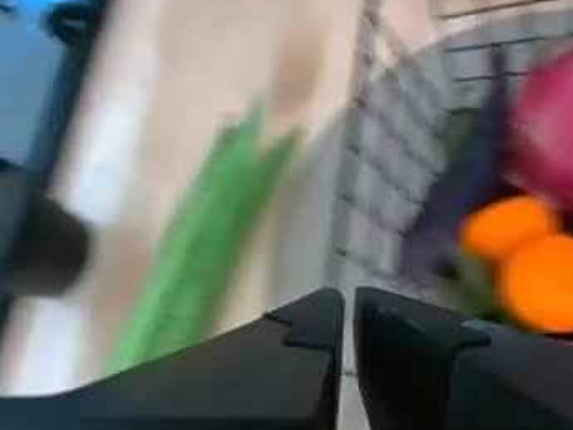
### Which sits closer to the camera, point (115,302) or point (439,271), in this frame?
point (439,271)

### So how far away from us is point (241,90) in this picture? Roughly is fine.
56 cm

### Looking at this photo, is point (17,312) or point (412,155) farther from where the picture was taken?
point (17,312)

